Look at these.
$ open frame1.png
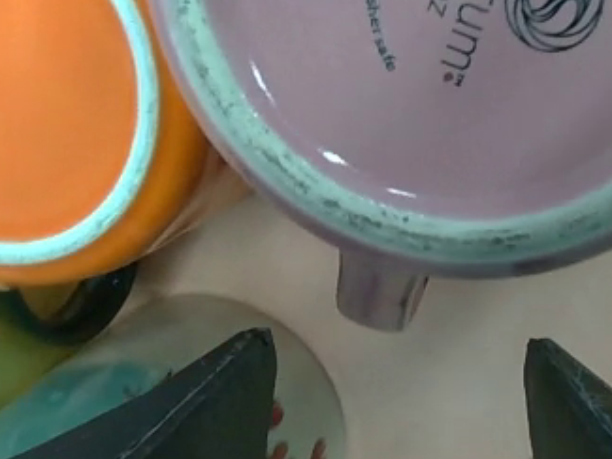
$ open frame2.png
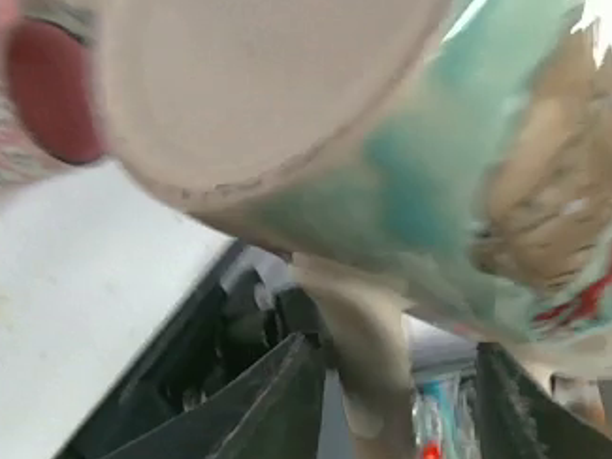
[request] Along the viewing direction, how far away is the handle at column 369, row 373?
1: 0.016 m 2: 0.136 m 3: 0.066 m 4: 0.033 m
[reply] 2
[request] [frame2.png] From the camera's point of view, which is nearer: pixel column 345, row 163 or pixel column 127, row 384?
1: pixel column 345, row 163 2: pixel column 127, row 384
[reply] 1
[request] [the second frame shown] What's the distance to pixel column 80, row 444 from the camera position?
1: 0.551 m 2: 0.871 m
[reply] 1
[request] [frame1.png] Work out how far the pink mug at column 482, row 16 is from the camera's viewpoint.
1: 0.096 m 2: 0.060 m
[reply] 1
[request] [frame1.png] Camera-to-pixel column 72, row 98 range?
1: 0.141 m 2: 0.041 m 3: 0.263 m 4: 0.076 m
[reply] 1
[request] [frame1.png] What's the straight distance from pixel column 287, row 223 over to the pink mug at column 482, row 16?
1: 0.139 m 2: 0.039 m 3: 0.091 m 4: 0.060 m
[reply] 1
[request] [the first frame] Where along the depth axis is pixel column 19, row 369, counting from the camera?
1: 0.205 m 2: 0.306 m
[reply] 1
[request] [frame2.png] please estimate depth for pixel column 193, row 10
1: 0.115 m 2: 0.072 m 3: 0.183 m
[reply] 1
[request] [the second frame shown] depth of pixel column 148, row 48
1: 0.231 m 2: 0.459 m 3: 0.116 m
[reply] 3
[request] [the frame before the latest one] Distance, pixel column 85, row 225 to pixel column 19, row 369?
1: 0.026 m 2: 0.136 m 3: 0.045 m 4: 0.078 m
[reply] 4
